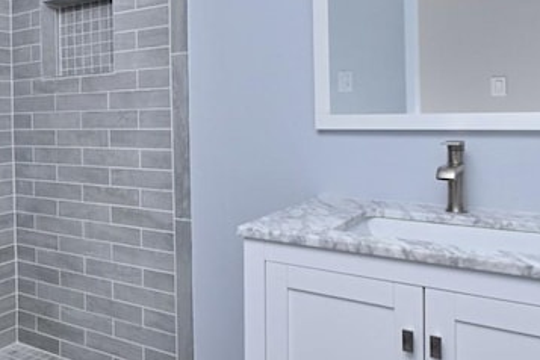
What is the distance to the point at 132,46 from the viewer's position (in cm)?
198

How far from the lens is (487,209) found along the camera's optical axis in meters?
1.51

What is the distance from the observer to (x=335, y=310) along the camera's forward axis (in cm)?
128

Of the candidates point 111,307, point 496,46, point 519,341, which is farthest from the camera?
point 111,307

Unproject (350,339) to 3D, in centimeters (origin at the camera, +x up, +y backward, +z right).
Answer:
(-36, -127, 18)

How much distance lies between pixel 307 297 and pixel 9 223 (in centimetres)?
172

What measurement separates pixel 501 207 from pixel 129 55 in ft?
4.62

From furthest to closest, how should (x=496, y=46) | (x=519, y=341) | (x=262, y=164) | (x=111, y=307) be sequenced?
(x=111, y=307) > (x=262, y=164) > (x=496, y=46) > (x=519, y=341)

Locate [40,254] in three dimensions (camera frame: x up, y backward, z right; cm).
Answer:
(-35, -235, -107)

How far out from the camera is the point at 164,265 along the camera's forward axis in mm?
2025

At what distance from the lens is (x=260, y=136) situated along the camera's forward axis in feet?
5.92

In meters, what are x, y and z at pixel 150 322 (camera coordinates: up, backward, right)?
(-0.56, -2.08, -0.48)

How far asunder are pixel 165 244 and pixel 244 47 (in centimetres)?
81

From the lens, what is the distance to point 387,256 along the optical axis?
1187mm

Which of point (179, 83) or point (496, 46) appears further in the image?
point (179, 83)

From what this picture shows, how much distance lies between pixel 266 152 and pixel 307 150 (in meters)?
0.15

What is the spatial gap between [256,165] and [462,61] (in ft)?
2.40

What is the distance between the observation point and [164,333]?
2048 millimetres

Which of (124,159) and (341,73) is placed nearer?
(341,73)

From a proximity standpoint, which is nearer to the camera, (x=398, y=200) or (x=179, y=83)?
(x=398, y=200)

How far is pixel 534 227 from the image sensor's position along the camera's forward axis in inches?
53.4

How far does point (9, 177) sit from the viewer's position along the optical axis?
238 cm

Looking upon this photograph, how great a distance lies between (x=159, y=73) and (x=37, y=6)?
804mm
